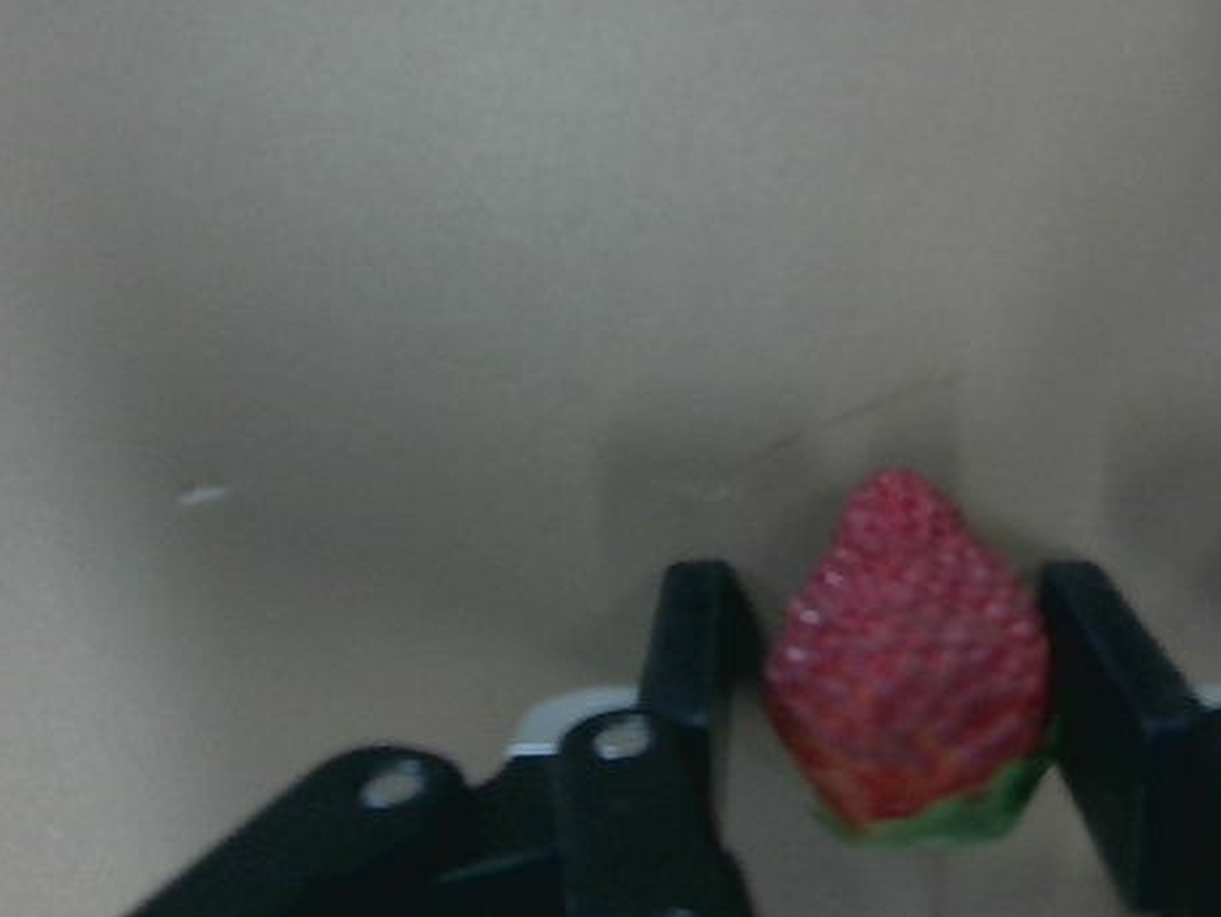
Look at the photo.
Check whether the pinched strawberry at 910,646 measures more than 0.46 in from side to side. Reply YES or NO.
YES
